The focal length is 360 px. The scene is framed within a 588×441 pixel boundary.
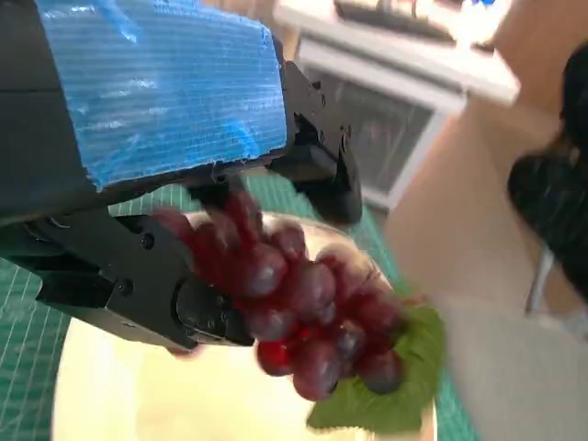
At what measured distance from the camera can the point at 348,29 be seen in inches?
40.70

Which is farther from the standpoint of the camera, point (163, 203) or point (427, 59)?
point (427, 59)

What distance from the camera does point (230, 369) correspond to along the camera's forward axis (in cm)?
27.5

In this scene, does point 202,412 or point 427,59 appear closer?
point 202,412

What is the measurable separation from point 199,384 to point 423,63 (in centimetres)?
107.8

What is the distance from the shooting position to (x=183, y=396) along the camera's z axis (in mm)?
251

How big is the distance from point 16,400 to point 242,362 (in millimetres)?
146

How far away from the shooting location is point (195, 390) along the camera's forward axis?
256mm

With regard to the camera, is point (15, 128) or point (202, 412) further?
point (202, 412)

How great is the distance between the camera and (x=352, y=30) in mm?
1034

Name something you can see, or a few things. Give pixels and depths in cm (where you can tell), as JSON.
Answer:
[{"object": "green leaf", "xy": [395, 396]}, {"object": "plate", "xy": [120, 396], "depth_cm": 23.9}]

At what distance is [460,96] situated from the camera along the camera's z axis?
1.082m

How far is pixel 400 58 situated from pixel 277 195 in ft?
2.692

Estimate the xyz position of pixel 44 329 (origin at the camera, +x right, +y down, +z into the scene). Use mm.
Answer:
(-182, 78, 262)

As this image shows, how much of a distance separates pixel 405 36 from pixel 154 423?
124.1 centimetres

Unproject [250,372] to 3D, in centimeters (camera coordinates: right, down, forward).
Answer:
(-3.3, 11.6, 27.8)

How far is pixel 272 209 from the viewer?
43.3 centimetres

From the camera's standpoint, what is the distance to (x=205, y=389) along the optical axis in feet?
0.850
